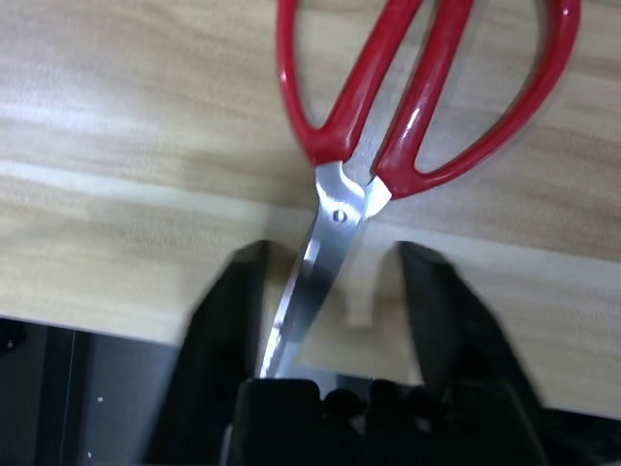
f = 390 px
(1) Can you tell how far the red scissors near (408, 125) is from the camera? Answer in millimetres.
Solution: Roughly 114 mm.
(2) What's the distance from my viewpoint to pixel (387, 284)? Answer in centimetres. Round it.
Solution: 12 cm from the camera.
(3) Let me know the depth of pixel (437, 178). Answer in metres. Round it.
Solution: That's 0.12 m.
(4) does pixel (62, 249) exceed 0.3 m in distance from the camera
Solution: nope
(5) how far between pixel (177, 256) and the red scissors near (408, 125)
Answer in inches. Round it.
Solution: About 3 in, straight-line.
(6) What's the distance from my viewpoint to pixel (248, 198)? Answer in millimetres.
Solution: Roughly 122 mm.
